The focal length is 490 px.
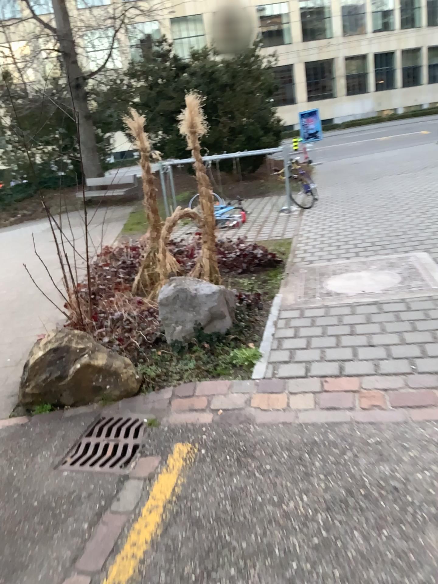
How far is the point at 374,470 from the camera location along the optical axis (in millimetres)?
2090

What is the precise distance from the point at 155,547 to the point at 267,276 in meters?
3.29

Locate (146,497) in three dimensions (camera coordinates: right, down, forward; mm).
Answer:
(-318, 936, 2152)

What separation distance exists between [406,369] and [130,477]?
1.63 m

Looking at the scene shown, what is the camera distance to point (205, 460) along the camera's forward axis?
2.33 m

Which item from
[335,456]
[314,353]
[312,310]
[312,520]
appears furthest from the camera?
[312,310]

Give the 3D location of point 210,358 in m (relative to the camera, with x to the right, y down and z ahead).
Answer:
(-0.05, 0.49, 3.29)

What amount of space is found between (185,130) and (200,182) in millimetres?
475

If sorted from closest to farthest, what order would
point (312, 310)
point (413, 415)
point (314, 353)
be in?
1. point (413, 415)
2. point (314, 353)
3. point (312, 310)

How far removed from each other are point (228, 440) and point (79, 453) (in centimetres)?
77

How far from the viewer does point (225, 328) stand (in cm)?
355

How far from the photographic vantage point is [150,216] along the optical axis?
4.18 metres

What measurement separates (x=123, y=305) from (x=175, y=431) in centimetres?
172

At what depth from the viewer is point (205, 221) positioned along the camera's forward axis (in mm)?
4328

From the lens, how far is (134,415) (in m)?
2.83

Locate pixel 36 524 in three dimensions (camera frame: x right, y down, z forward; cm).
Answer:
(-78, 102, 208)

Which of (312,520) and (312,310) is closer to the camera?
(312,520)

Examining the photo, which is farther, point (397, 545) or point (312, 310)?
point (312, 310)

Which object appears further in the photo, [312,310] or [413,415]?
[312,310]

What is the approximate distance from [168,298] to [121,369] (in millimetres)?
637

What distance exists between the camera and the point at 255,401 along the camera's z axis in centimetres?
275

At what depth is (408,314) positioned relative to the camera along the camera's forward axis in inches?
137

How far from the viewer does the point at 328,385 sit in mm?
2752
